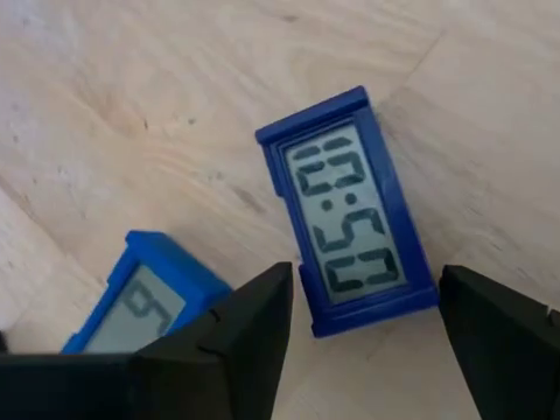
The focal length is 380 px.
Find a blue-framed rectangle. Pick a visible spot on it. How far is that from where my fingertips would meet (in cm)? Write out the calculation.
Where the fingertips would meet: pixel (365, 276), depth ≈ 10.9 cm
Blue-framed rectangle: pixel (344, 110), depth ≈ 9.7 cm
Forward = object depth - fingertip depth = 9.7 - 10.9 = -1.2 cm
Right of the fingertips ≈ -0.6 cm
Down from the fingertips ≈ -4.5 cm
Total distance = sqrt(forward^2 + right^2 + down^2) = sqrt((-1.2)^2 + (-0.6)^2 + (-4.5)^2) = 4.7 cm
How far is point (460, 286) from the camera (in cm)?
9.1
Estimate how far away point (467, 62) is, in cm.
11.2
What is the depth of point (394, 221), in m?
0.093
